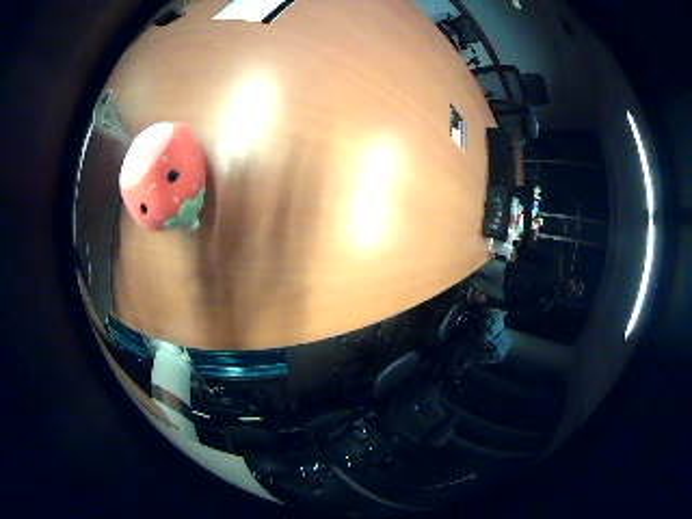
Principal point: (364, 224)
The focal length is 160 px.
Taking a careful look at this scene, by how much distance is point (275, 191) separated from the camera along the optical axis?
22.4cm

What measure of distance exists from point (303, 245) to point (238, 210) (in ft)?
0.384

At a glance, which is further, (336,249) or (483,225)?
(483,225)

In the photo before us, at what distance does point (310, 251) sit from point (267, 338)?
0.197 m

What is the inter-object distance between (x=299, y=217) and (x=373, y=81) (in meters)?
0.339

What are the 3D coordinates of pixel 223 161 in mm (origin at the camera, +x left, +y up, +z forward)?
(199, 85, 171)

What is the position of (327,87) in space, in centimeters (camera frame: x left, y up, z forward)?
(6.9, 24.9, 24.0)

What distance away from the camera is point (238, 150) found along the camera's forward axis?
18.1 cm

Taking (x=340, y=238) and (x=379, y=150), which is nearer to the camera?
(x=340, y=238)

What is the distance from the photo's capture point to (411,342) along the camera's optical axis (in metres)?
1.992

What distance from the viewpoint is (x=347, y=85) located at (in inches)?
10.24

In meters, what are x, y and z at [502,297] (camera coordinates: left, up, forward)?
(-1.246, -0.683, 1.081)

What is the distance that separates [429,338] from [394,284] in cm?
219.3

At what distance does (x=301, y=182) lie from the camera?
0.246 meters

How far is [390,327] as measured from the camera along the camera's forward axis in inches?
65.70

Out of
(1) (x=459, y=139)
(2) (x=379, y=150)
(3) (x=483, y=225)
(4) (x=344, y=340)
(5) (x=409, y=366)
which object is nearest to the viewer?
(2) (x=379, y=150)

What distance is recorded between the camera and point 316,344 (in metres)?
1.133

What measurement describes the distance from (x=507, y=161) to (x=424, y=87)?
786 millimetres

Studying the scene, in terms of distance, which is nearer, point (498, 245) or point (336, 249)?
point (336, 249)

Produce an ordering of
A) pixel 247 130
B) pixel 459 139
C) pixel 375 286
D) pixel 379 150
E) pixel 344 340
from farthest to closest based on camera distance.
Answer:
1. pixel 344 340
2. pixel 459 139
3. pixel 375 286
4. pixel 379 150
5. pixel 247 130

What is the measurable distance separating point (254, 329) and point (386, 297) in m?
0.319

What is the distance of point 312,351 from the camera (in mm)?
1116

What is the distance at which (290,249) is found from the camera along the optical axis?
0.250 meters
